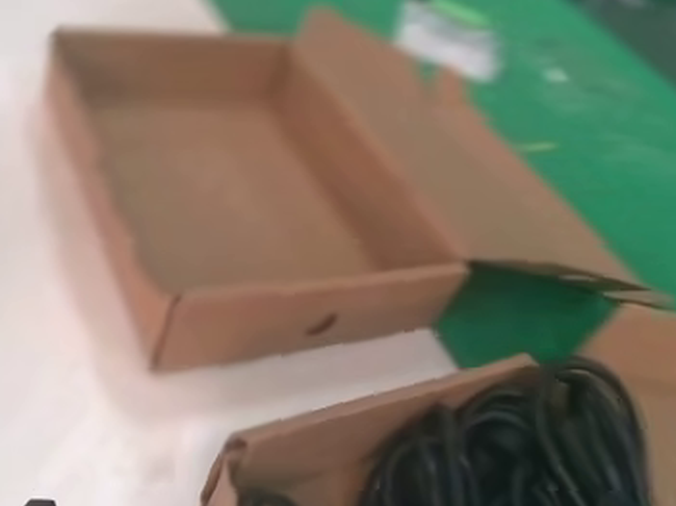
Tell me the distance between the camera and point (245, 62). (Unit: centimeters) Number only.
54.4
Give a pixel on an empty box, and its distance along the optical axis in centimeters.
(104, 214), 38.7 cm
